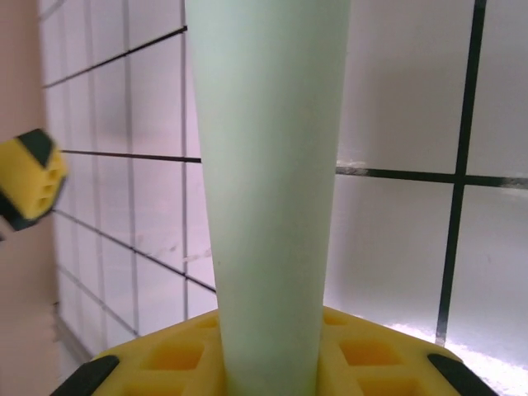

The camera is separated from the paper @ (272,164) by 0.05 m.
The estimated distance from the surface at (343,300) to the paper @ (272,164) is 0.14 m.
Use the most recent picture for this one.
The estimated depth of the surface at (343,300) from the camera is 0.17 m.
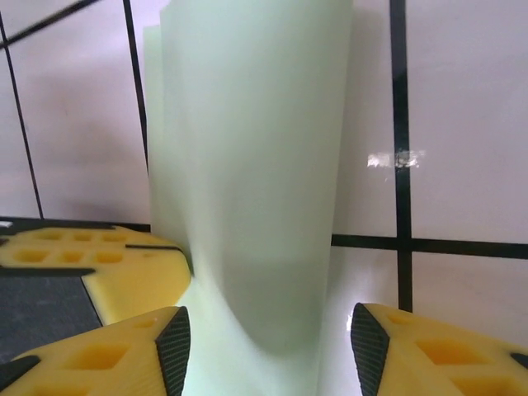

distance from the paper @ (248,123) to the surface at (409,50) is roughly 0.05 m
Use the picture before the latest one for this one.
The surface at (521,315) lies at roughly 0.12 m from the camera.
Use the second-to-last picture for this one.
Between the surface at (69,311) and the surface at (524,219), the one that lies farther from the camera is the surface at (69,311).
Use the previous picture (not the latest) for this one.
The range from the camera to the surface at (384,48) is 0.15 m.
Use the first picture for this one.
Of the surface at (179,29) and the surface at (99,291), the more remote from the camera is the surface at (99,291).
